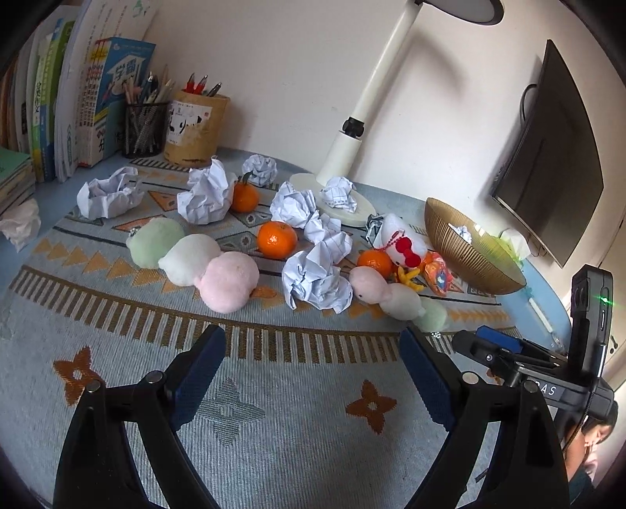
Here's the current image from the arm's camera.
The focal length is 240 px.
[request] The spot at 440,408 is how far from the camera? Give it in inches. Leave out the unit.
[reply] 2.5
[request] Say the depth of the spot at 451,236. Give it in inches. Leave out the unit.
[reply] 12.7
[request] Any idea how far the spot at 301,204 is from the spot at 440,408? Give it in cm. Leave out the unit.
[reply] 23.5
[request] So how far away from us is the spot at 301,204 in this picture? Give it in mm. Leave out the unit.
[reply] 261
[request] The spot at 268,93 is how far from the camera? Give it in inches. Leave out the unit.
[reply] 13.8
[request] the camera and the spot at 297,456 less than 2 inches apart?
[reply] No.
